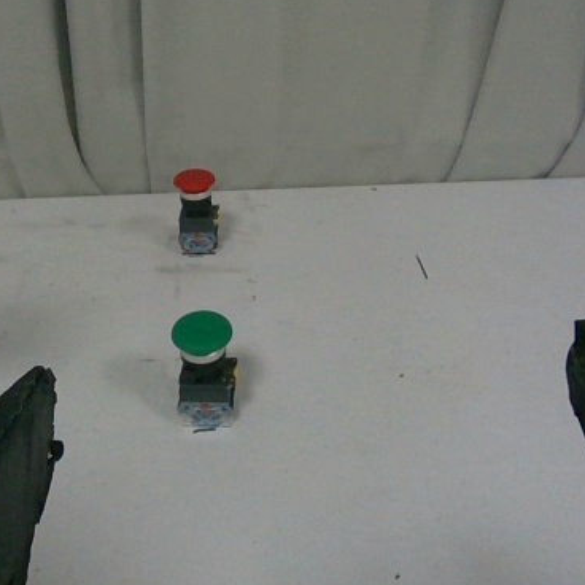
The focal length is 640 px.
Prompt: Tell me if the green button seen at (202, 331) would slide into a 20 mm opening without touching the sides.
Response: no

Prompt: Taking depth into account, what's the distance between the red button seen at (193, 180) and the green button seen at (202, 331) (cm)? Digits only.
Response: 20.8

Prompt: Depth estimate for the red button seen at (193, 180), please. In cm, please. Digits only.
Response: 57.9

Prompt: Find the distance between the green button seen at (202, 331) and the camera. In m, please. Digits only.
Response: 0.403

